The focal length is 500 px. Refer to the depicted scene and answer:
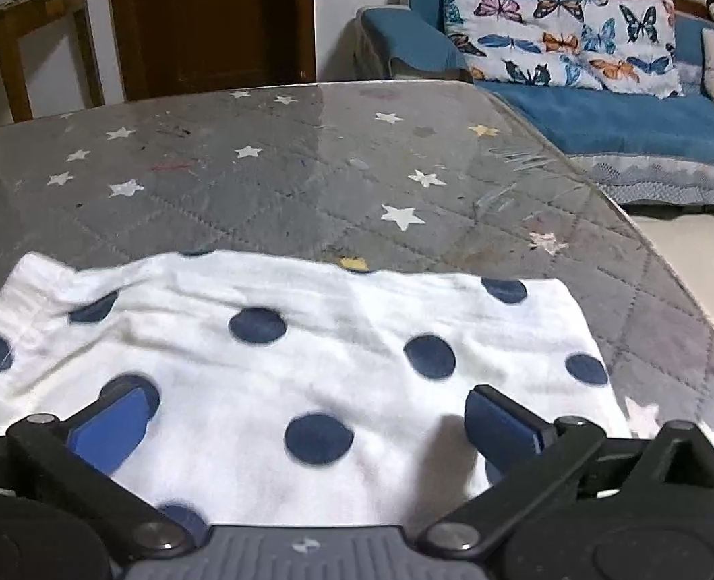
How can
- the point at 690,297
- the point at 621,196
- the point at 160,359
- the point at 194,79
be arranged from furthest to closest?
the point at 194,79
the point at 621,196
the point at 690,297
the point at 160,359

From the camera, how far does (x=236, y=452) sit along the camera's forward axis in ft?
0.472

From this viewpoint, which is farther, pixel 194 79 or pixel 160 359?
pixel 194 79

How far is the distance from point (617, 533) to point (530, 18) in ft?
6.926

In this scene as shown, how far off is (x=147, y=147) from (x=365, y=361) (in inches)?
12.35

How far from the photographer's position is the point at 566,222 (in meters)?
0.301

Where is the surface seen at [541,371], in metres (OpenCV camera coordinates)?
(0.069, 0.030, 0.178)

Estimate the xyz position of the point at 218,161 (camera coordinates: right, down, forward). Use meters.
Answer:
(-0.104, -0.097, 0.362)

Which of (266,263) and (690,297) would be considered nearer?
(266,263)

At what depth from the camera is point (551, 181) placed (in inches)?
13.67

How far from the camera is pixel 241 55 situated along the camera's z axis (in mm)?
2153

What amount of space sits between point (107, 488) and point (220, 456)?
79 millimetres

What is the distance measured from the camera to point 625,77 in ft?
5.670

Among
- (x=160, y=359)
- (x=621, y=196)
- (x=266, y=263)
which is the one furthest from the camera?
(x=621, y=196)

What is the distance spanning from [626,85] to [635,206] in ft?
1.687

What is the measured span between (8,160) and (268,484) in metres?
0.436

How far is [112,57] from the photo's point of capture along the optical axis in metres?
1.864

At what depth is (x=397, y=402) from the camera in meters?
0.163

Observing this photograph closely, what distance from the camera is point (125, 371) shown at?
0.155 meters

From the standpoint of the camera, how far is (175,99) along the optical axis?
49.1 cm

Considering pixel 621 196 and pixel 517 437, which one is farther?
pixel 621 196

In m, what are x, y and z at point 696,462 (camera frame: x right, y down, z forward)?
(0.066, 0.033, 0.076)

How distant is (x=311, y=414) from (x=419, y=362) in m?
0.044
